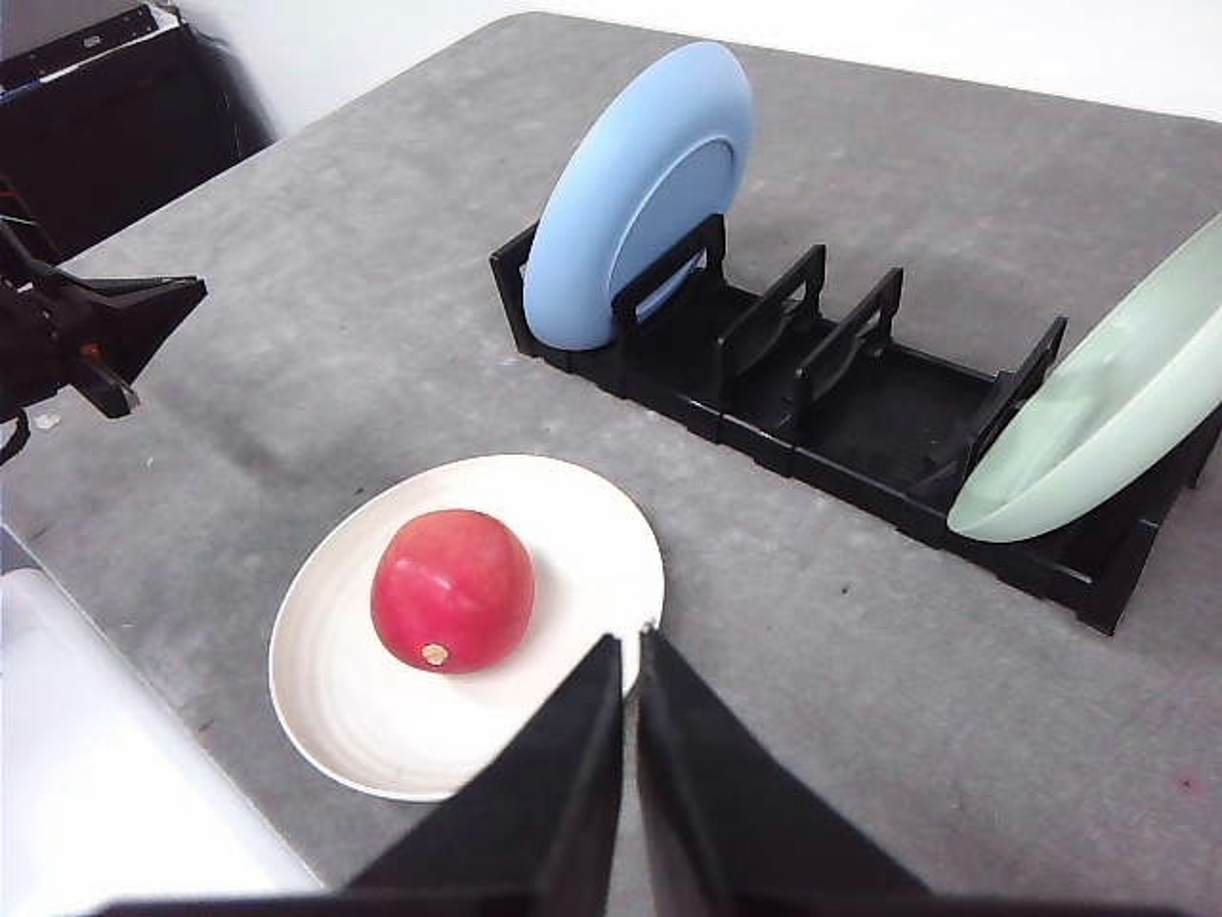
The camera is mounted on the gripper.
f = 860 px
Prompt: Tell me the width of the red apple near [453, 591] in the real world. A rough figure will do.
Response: Approximately 8 centimetres.

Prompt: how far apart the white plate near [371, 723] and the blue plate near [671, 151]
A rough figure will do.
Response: Approximately 33 centimetres.

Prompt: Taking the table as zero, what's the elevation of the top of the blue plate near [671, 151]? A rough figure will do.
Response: Approximately 19 centimetres.

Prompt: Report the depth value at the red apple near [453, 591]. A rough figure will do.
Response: Approximately 39 centimetres.

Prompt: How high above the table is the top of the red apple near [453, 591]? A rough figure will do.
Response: Approximately 8 centimetres.

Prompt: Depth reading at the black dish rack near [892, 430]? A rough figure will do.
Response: Approximately 50 centimetres.

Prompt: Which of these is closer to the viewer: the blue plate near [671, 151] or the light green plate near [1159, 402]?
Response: The light green plate.

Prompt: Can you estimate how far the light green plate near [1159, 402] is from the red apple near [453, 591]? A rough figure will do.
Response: Approximately 29 centimetres.

